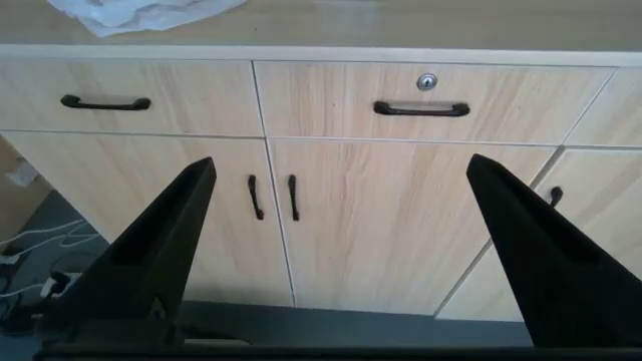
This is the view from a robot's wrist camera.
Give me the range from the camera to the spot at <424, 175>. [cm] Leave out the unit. 54.0
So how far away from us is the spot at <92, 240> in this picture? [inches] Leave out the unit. 50.4
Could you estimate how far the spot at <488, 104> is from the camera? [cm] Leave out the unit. 41.6
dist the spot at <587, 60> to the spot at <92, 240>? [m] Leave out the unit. 1.543
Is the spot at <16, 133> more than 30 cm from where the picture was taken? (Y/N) Y
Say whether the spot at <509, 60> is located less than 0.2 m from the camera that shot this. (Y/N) N
